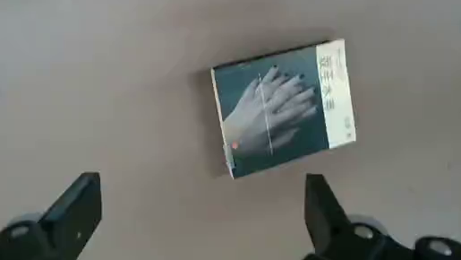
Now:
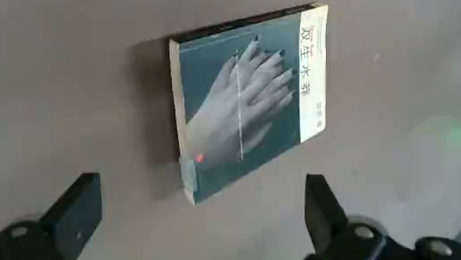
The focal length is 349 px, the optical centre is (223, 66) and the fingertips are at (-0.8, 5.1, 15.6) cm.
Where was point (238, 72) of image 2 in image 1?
[262, 89]
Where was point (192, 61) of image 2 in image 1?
[225, 81]
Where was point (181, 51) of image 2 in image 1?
[216, 74]
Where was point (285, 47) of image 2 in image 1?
[304, 72]
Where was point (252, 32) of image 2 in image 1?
[273, 61]
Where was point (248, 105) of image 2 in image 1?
[273, 113]
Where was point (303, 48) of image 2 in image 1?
[322, 73]
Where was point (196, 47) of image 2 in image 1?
[228, 72]
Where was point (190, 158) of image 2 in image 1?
[228, 145]
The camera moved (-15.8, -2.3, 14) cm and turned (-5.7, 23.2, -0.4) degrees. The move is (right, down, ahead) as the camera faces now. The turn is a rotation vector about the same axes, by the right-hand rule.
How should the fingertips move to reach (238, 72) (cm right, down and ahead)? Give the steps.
Match in image 1: (262, 89)
Lens distortion: small
Without the rotation = (262, 89) rotated by (5.7, -23.2, 0.4) degrees = (117, 54)
Disparity in x = 117 − 238 = -121 px
Pixels from centre = 117 − 223 = -106 px
Depth = (focal length × move right − pixels from centre × move ahead) / disparity = (349 × (-15.8) − (-106) × 14) / (-121) = (-5514.2 − (-1484)) / (-121) = -4030.2 / (-121) = 33.3 cm
Right of the camera = (x − centre x) × depth / focal length = (238 − 223) × 33.3 / 349 = 1.4 cm
Down from the camera = (y − centre y) × depth / focal length = (72 − 66) × 33.3 / 349 = 0.6 cm
Offset = (right, down, depth) − fingertips = (1.4, 0.6, 33.3) − (-0.8, 5.1, 15.6) = (2.2, -4.5, 17.7) cm
If I closed now, would that point be between the fingertips? no
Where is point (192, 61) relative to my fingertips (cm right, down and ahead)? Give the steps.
Match in image 1: (225, 81)
Lens distortion: small
Without the rotation = (225, 81) rotated by (5.7, -23.2, 0.4) degrees = (76, 45)
Disparity in x = 76 − 192 = -116 px
Pixels from centre = 76 − 223 = -147 px
Depth = (focal length × move right − pixels from centre × move ahead) / disparity = (349 × (-15.8) − (-147) × 14) / (-116) = (-5514.2 − (-2058)) / (-116) = -3456.2 / (-116) = 29.8 cm
Right of the camera = (x − centre x) × depth / focal length = (192 − 223) × 29.8 / 349 = -2.6 cm
Down from the camera = (y − centre y) × depth / focal length = (61 − 66) × 29.8 / 349 = -0.4 cm
Offset = (right, down, depth) − fingertips = (-2.6, -0.4, 29.8) − (-0.8, 5.1, 15.6) = (-1.8, -5.5, 14.2) cm
If I closed now, would that point be between the fingertips? no
